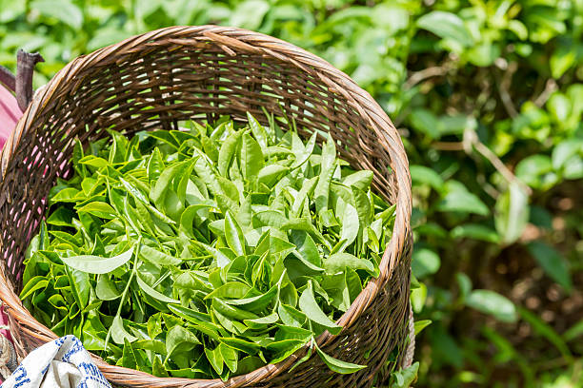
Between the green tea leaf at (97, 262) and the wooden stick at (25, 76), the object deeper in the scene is the wooden stick.
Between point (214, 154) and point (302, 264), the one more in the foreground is point (302, 264).
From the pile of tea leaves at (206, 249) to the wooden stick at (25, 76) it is 10.8 in.
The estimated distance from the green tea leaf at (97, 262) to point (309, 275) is 7.2 in.
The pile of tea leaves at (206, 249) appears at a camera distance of 33.3 in.
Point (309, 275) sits 32.5 in from the camera.
